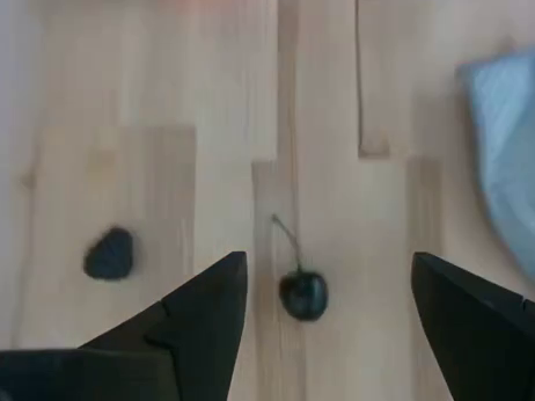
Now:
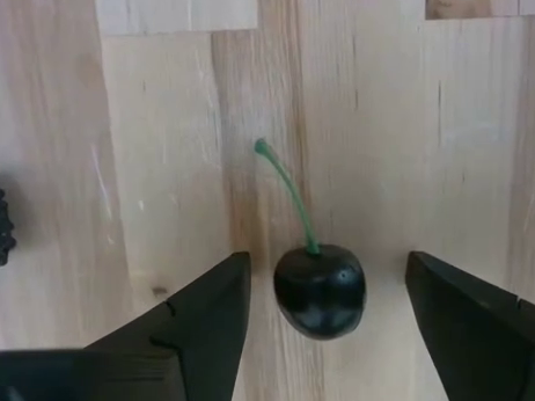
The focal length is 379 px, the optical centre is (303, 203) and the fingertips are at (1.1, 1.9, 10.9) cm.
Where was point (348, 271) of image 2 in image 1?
[320, 282]
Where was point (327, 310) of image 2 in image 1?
[307, 300]
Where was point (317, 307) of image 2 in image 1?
[302, 299]
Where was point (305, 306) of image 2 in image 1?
[295, 298]
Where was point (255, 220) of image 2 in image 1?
[269, 260]
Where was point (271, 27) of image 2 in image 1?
[283, 160]
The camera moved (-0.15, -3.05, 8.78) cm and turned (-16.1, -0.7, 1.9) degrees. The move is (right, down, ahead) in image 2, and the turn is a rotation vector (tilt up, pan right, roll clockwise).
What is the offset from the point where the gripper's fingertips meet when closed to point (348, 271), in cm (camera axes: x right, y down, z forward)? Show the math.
Same point in image 1: (320, 282)
Lens distortion: small
Corrected for the turn = (320, 282) rotated by (16.1, 0.7, -1.9) degrees = (325, 174)
Parallax in y = 174 - 271 = -97 px
Pixels from centre = 174 - 203 = -29 px
Depth = (focal length * move down - pixels from centre * move ahead) / parallax = (379 * (-3.05) - (-29) * 8.78) / (-97) = (-1155.95 - (-254.62)) / (-97) = -901.33 / (-97) = 9.3 cm
Right of the camera = (x - centre x) * depth / focal length = (348 - 303) * 9.3 / 379 = 1.1 cm
Down from the camera = (y - centre y) * depth / focal length = (271 - 203) * 9.3 / 379 = 1.7 cm
From the fingertips = (right, down, depth) - fingertips = (1.1, 1.7, 9.3) - (1.1, 1.9, 10.9) = (0.0, -0.2, -1.6) cm
Between the fingers? yes
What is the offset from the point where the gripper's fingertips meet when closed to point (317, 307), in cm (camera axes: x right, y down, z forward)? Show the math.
Same point in image 1: (302, 299)
Lens distortion: small
Corrected for the turn = (302, 299) rotated by (16.1, 0.7, -1.9) degrees = (308, 190)
Parallax in y = 190 - 307 = -117 px
Pixels from centre = 190 - 203 = -13 px
Depth = (focal length * move down - pixels from centre * move ahead) / parallax = (379 * (-3.05) - (-13) * 8.78) / (-117) = (-1155.95 - (-114.14)) / (-117) = -1041.81 / (-117) = 8.9 cm
Right of the camera = (x - centre x) * depth / focal length = (317 - 303) * 8.9 / 379 = 0.3 cm
Down from the camera = (y - centre y) * depth / focal length = (307 - 203) * 8.9 / 379 = 2.4 cm
From the fingertips = (right, down, depth) - fingertips = (0.3, 2.4, 8.9) - (1.1, 1.9, 10.9) = (-0.8, 0.5, -2.0) cm
Between the fingers? yes
